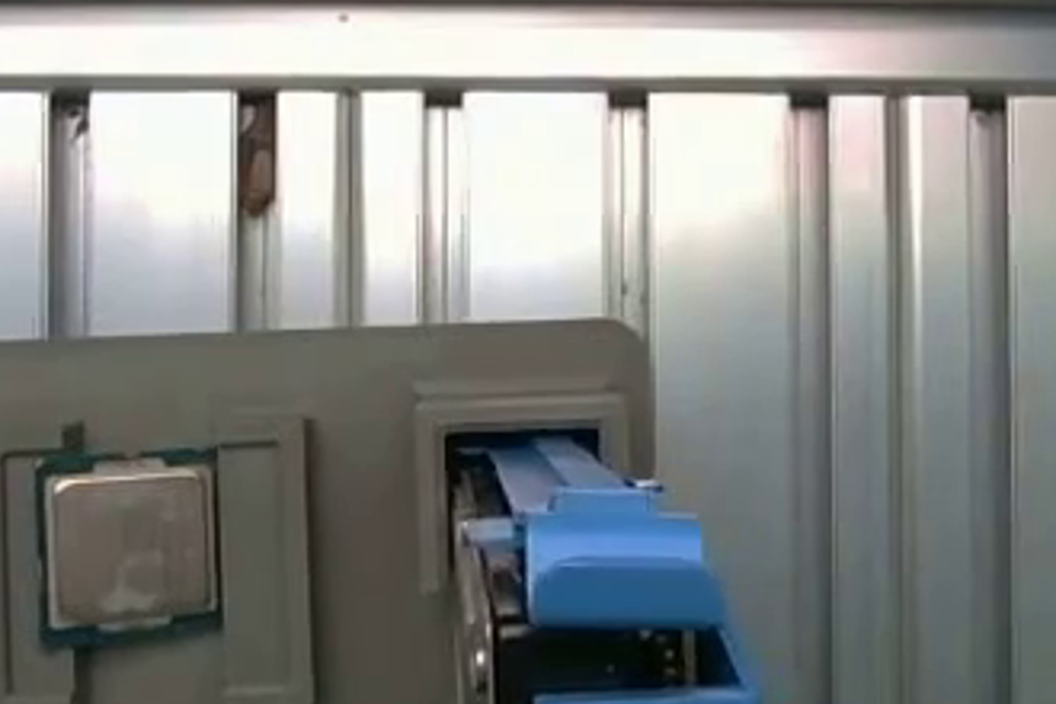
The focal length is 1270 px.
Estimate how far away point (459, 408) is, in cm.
22.8
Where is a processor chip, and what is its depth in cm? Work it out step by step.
Location: (132, 568)
Edge pixels: (125, 460), (133, 632)
Span in pixels = sqrt((133 - 125)^2 + (632 - 460)^2) = 172 px
Real span ≈ 3.4 cm
Distance = focal length * real span / span in pixels = 1270 * 3.4 / 172 = 25.1 cm
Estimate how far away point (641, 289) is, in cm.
27.6
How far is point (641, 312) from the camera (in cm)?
27.5
